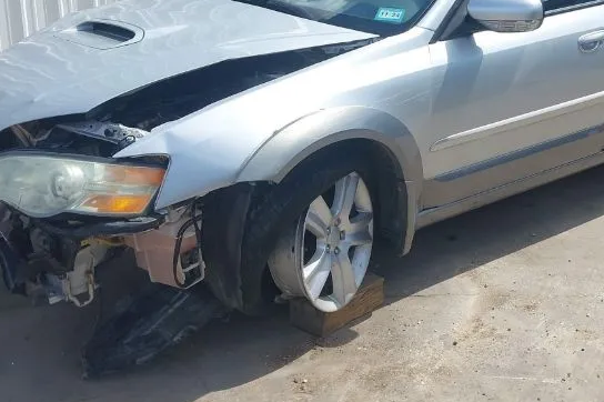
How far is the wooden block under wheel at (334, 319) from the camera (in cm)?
323.0
